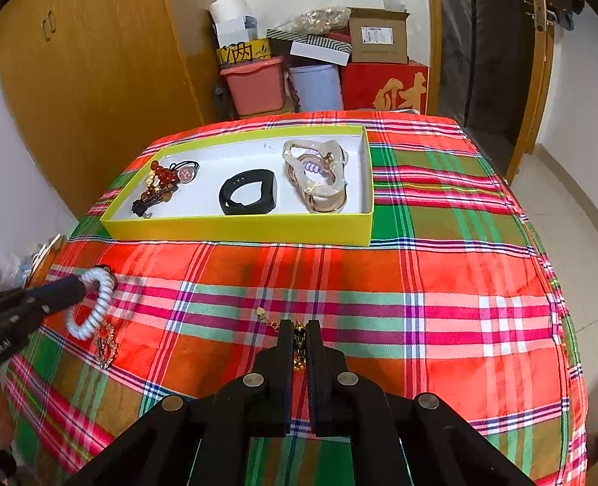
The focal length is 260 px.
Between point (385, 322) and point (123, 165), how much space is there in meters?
0.962

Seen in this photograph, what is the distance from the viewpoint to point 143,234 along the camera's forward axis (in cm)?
22.9

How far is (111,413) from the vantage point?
0.122m

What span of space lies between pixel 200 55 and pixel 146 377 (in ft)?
2.874

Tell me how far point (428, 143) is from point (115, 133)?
0.883 metres

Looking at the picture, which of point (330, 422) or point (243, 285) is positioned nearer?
point (330, 422)

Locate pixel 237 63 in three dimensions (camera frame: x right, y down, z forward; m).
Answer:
(-0.219, -0.658, 0.763)

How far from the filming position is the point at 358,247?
19.5cm

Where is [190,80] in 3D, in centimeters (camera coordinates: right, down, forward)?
(-30.3, -46.7, 58.8)

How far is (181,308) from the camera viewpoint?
178 millimetres

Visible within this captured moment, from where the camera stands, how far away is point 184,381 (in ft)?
0.458

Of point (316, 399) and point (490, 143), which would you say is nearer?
point (316, 399)

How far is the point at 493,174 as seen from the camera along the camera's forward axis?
0.782 ft

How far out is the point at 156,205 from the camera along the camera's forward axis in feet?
0.900

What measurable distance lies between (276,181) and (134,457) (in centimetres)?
24.9

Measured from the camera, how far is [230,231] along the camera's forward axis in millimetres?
206

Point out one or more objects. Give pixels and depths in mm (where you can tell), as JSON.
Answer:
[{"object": "dark bead", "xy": [300, 340]}, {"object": "round table", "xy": [446, 276], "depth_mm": 165}, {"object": "red bead bracelet", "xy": [159, 183]}, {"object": "pink bin", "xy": [256, 86], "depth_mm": 810}, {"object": "yellow box", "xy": [235, 231], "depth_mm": 205}, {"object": "wooden wardrobe", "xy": [87, 86]}]

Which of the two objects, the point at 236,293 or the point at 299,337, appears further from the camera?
the point at 236,293
